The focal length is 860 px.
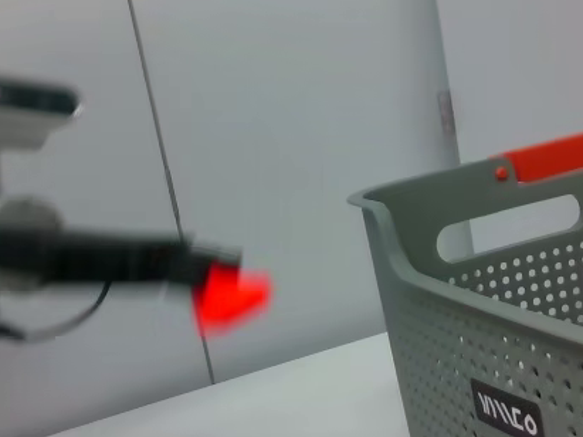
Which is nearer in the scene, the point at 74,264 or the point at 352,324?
the point at 74,264

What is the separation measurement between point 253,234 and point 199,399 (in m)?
0.172

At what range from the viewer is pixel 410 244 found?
1.881ft

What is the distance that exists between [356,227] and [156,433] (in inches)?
11.75

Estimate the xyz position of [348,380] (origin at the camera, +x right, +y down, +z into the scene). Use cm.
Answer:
(5.2, 14.9, 78.9)

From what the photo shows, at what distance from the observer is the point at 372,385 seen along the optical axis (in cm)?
76.7

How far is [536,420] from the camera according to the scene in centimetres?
39.7

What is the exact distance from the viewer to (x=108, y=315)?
82.1cm

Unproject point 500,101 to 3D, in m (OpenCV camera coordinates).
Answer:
(0.192, -0.108, 0.812)

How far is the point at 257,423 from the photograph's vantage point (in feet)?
2.394

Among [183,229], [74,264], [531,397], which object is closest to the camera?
[531,397]

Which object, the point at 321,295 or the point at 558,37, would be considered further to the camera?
the point at 321,295

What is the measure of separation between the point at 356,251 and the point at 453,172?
328mm

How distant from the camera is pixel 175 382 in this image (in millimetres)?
851

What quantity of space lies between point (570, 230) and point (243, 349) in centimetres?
38.1

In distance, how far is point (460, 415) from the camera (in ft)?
1.538

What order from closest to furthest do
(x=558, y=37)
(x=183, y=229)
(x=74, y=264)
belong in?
(x=74, y=264), (x=558, y=37), (x=183, y=229)

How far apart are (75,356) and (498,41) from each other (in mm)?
489

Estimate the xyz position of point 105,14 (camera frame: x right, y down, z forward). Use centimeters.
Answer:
(-17.1, -18.7, 78.7)

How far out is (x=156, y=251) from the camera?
50.0cm

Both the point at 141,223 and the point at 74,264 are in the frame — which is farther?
the point at 141,223

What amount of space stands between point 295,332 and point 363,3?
340mm

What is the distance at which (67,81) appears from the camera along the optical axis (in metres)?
0.784
